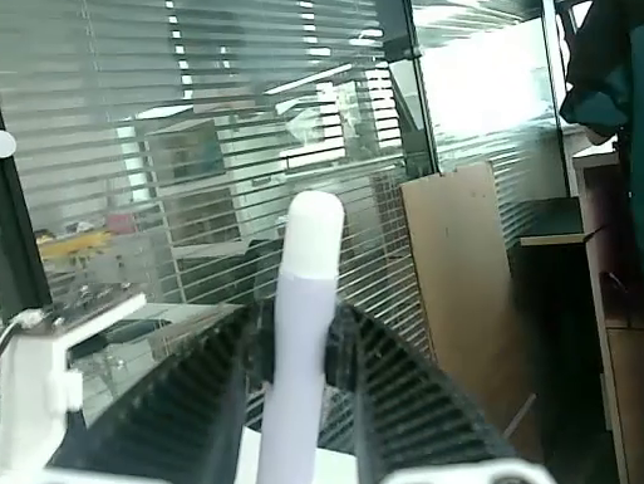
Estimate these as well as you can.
How far does pixel (551,215) sit from pixel (131,141)?
(a) 1.37 m
(b) 2.80 m
(c) 5.73 m
(d) 11.74 m
a
Pixel (201,141) and pixel (50,79): which is further from the camera?
(a) pixel (50,79)
(b) pixel (201,141)
b
So is pixel (551,215) further from the camera than 1 m, would you say?
(a) No
(b) Yes
b
pixel (131,141) vs pixel (418,132), which is further away
(a) pixel (418,132)
(b) pixel (131,141)
a
what is distance of pixel (421,321) to the camera
(a) 1.27 m
(b) 0.74 m
a
I'd like the distance from the camera to pixel (545,273).
(a) 1.66 m
(b) 0.85 m
a
